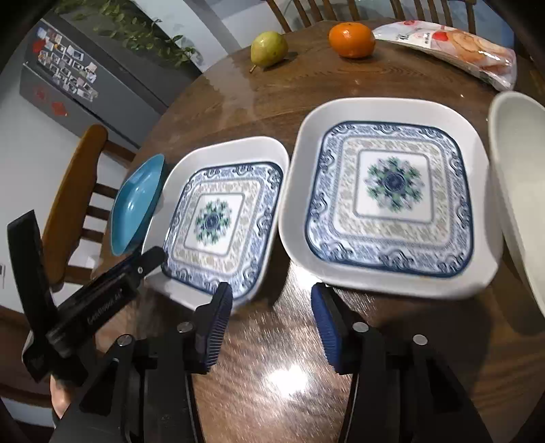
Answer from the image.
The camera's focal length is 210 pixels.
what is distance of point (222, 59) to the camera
about 37.8 centimeters
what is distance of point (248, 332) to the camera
about 13.9 centimeters
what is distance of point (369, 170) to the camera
about 13.6 centimeters
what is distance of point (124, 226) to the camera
about 26.0 centimeters
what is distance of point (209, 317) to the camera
about 8.5 centimeters
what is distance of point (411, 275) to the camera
about 10.4 centimeters
